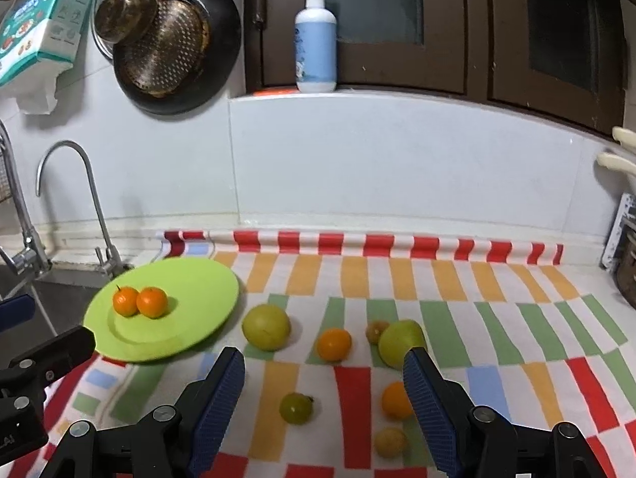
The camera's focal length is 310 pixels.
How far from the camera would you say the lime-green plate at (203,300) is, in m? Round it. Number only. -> 0.38
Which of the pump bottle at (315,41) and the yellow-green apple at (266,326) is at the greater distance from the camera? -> pump bottle
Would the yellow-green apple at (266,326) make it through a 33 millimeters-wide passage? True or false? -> false
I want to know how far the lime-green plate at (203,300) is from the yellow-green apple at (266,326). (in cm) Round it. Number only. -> 13
